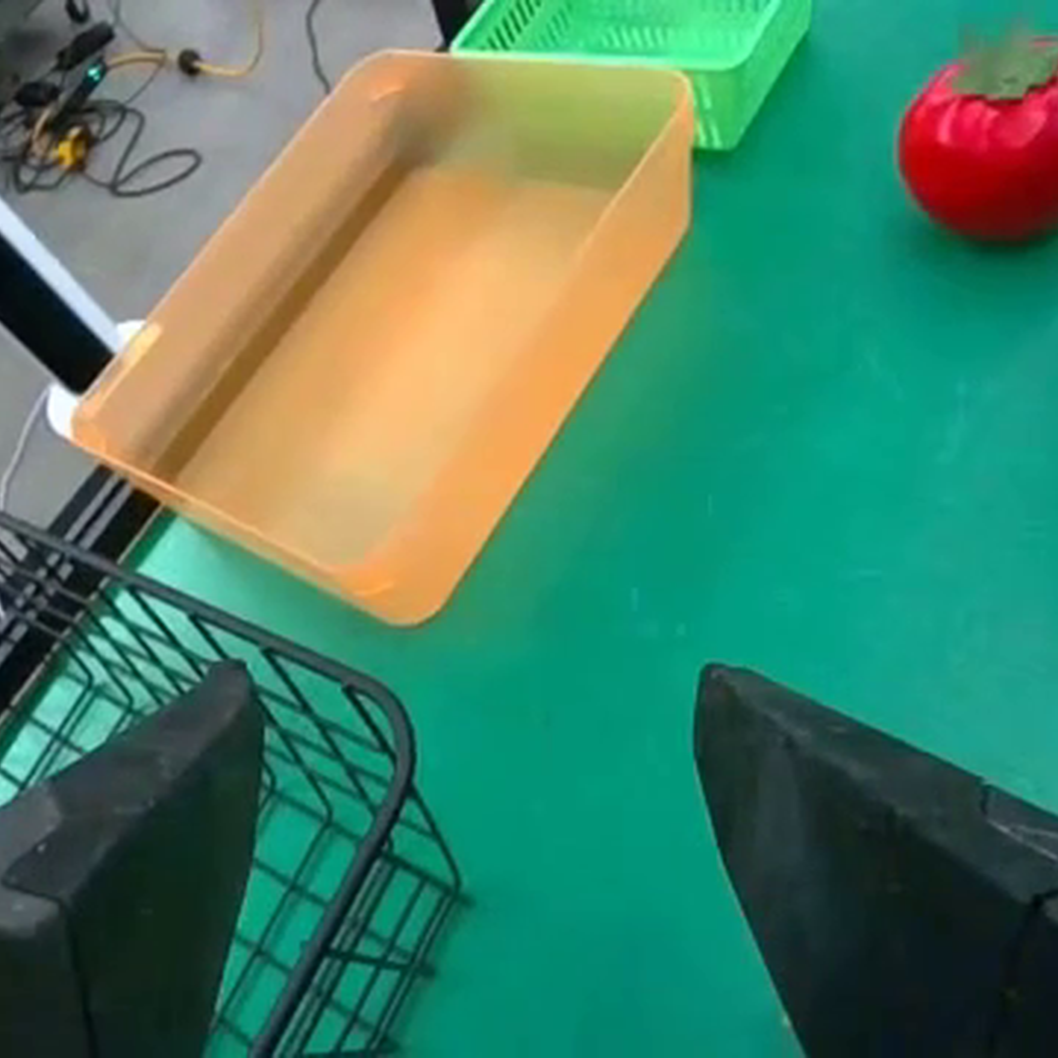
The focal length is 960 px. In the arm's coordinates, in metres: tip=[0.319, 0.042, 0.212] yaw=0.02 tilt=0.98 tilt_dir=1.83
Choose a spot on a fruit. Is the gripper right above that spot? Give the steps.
Fruit: at (1012, 133)
Going straight down, the gripper lands at: (687, 992)
Offset right in the picture: about 0.159 m
Offset up in the picture: about 0.250 m
Picture right, in the arm's axes = (cos(yaw), sin(yaw)) = (cos(0.02), sin(0.02)) = (1.000, 0.020)
Picture up, in the arm's axes = (-sin(yaw), cos(yaw)) = (-0.020, 1.000)
Move = offset right * picture right + offset up * picture up = 0.159 * (1.000, 0.020) + 0.250 * (-0.020, 1.000) = (0.154, 0.253) m
New position = tip + move = (0.319, 0.042) + (0.154, 0.253) = (0.473, 0.295) m
Length of the move = sqrt(0.154^2 + 0.253^2) = 0.296 m
Lined up (within 0.02 m)? 0.296 >= 0.02, so no
